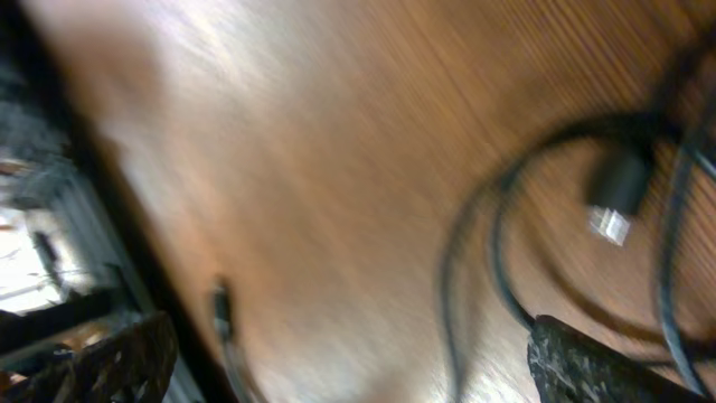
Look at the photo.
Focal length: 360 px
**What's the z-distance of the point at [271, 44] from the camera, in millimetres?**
~215 millimetres.

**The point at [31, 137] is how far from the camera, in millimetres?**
~299 millimetres.

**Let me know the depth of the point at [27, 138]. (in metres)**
~0.301 metres.

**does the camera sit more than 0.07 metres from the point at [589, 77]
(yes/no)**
Yes.

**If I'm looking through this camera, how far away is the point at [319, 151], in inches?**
~8.3 inches.

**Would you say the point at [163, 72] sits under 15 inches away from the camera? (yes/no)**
Yes.

